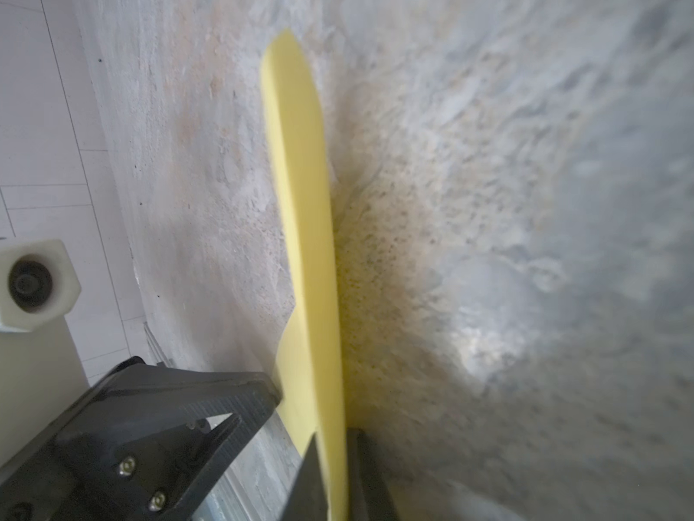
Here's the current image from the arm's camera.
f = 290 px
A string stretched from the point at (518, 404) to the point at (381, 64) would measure 0.070 m.
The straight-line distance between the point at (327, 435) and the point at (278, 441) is 0.101 m.
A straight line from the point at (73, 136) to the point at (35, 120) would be 0.054 m long.
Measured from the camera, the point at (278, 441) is 0.152 m away.
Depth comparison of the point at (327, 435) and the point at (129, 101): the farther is the point at (129, 101).
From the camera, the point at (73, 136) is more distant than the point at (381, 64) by 0.507 m.
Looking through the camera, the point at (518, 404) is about 0.055 m away.
